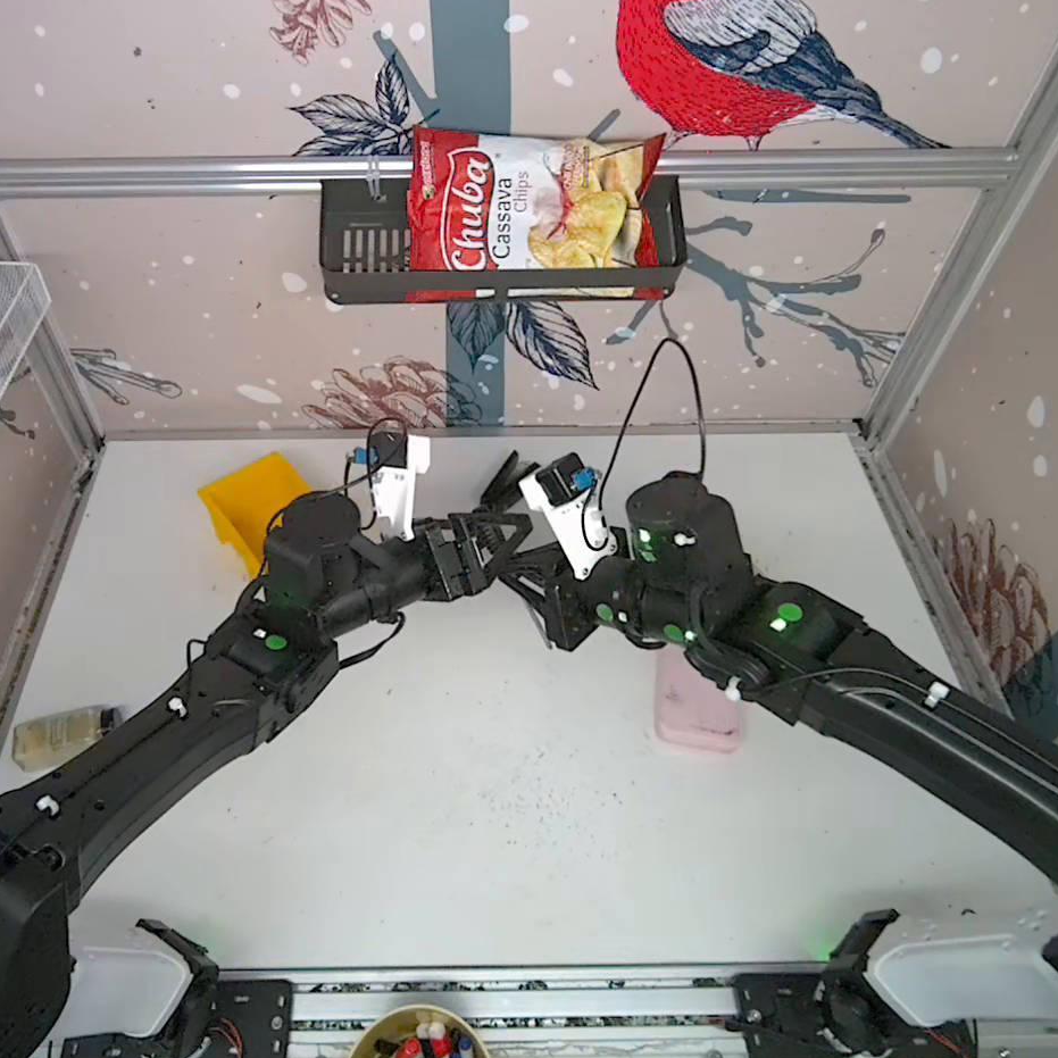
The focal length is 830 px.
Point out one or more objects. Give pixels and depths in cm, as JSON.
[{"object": "red cassava chips bag", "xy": [492, 215], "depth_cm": 89.7}]
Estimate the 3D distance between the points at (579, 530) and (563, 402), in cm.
65.5
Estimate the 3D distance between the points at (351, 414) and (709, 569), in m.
0.798
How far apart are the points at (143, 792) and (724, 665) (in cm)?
37.1
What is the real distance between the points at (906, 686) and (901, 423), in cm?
87.0
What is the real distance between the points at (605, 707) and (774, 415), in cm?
58.1
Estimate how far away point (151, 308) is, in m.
1.108
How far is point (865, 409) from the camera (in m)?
1.249
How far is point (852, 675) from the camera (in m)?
0.508
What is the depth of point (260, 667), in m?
0.584
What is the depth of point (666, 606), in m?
0.602
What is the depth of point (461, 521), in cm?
65.7
